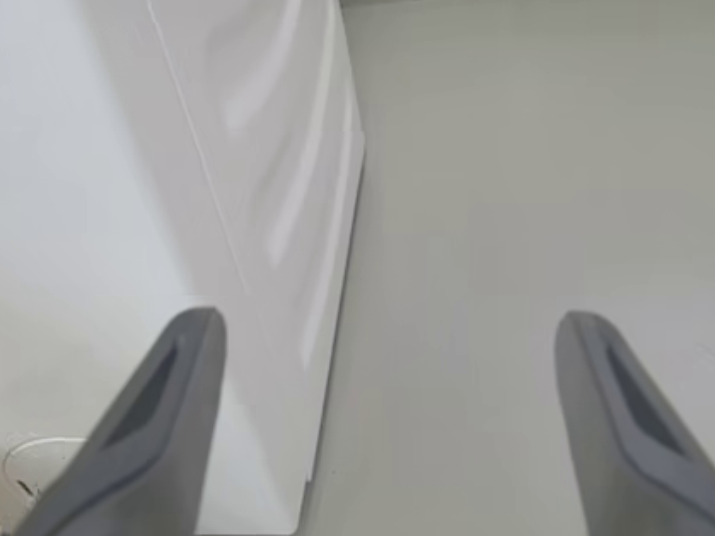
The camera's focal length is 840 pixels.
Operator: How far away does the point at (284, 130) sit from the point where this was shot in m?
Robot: 0.545 meters
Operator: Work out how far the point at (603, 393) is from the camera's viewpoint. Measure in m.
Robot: 0.094 meters
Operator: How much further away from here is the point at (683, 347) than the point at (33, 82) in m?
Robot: 0.312 meters
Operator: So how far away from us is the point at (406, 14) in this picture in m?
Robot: 1.114 meters
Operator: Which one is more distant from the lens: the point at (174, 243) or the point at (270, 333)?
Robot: The point at (270, 333)
